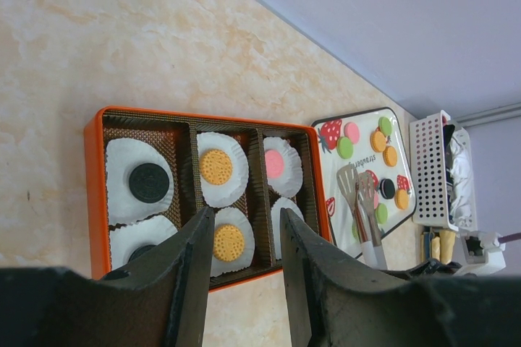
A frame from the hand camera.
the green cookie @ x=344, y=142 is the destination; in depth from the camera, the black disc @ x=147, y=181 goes farther
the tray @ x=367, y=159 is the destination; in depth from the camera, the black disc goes farther
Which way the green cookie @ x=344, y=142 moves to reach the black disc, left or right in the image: left.
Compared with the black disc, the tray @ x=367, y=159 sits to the right in the photo.
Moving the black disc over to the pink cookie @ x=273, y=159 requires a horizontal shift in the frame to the right.
